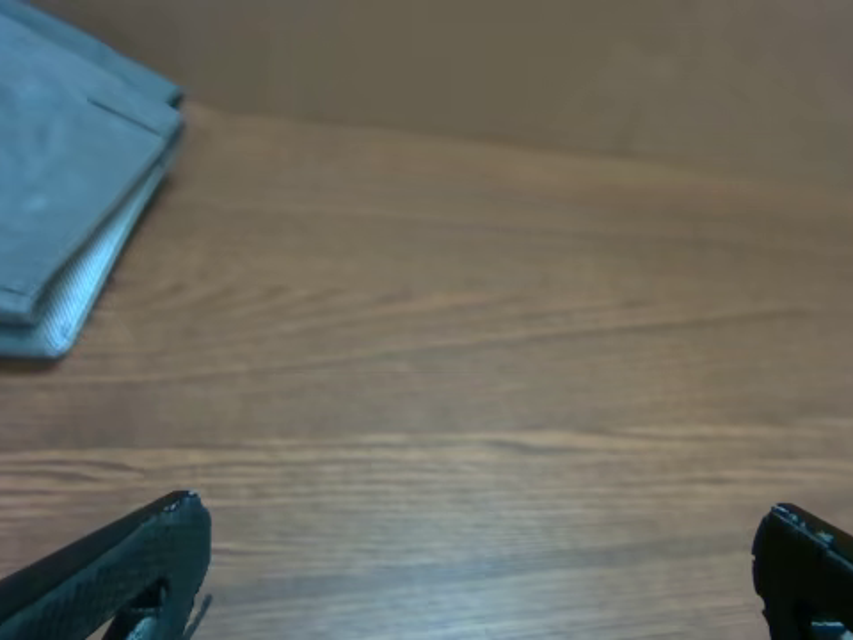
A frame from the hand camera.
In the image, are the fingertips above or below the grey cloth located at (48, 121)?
Below.
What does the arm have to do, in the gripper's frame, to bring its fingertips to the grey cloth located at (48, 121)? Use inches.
Left: 10.4 in, then up: 1.1 in, then forward: 11.4 in.
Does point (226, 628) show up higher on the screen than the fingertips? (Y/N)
N.
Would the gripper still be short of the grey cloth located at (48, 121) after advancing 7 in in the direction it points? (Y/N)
Y.
